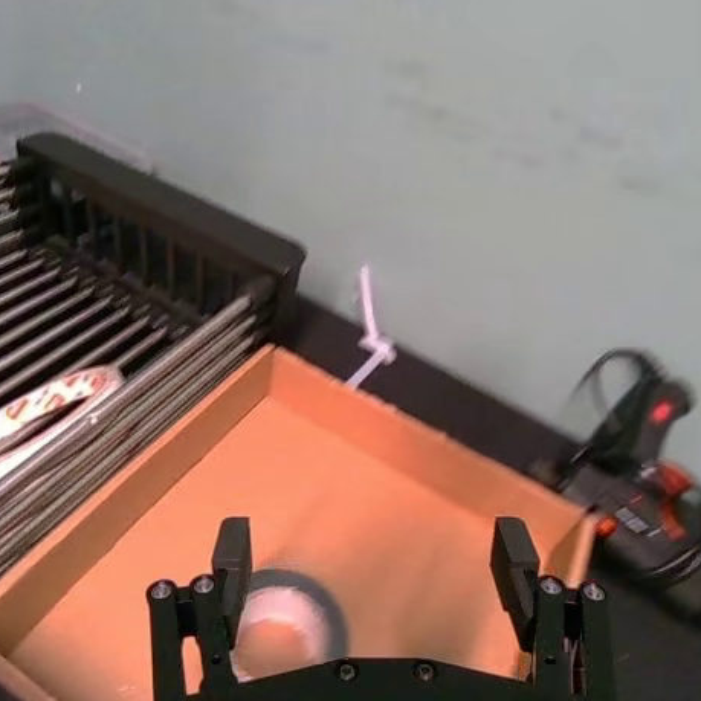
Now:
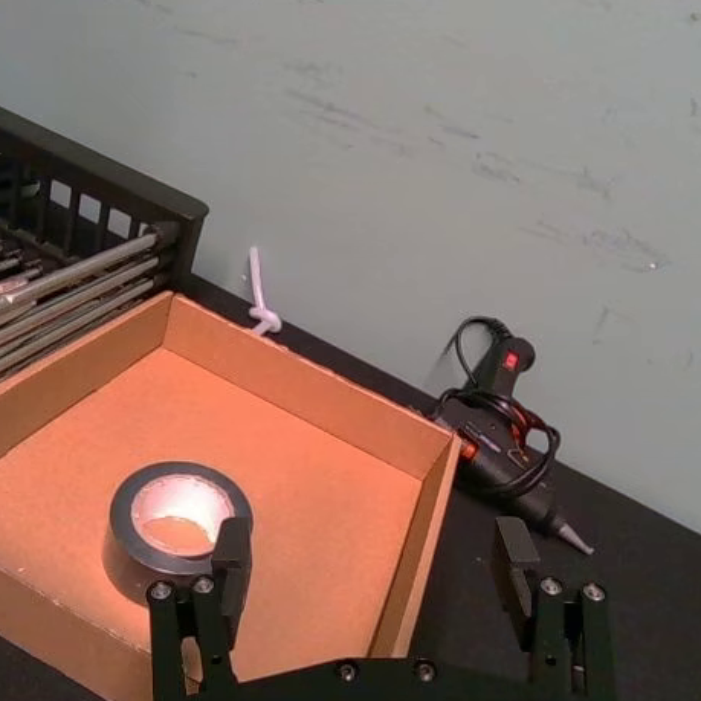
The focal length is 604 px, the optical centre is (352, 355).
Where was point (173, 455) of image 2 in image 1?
[275, 538]
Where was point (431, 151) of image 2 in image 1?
[562, 163]
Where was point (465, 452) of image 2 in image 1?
[601, 527]
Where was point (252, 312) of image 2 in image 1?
[363, 343]
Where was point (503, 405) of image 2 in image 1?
[650, 471]
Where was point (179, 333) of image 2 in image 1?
[283, 385]
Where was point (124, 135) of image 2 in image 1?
[225, 154]
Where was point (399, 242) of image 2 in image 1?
[524, 265]
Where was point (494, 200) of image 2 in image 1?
[642, 219]
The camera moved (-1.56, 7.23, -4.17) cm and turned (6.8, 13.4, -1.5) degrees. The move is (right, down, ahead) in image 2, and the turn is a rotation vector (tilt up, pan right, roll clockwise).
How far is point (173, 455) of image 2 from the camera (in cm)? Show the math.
Same point in image 1: (275, 538)
Lens distortion: small
Without the rotation = (275, 538) rotated by (-6.8, -13.4, 1.5) degrees = (110, 630)
Parallax in y = 630 − 455 = 175 px
Pixels from centre = 630 − 355 = 275 px
Depth = (focal length × move down − pixels from centre × move ahead) ÷ parallax = (604 × 7.23 − 275 × (-4.17)) ÷ 175 = (4366.92 − (-1146.75)) ÷ 175 = 5513.67 ÷ 175 = 31.5 cm
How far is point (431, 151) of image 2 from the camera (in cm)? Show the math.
Same point in image 1: (562, 163)
Lens distortion: small
Without the rotation = (562, 163) rotated by (-6.8, -13.4, 1.5) degrees = (413, 251)
Parallax in y = 251 − 151 = 100 px
Pixels from centre = 251 − 355 = -104 px
Depth = (focal length × move down − pixels from centre × move ahead) ÷ parallax = (604 × 7.23 − (-104) × (-4.17)) ÷ 100 = (4366.92 − 433.68) ÷ 100 = 3933.24 ÷ 100 = 39.3 cm
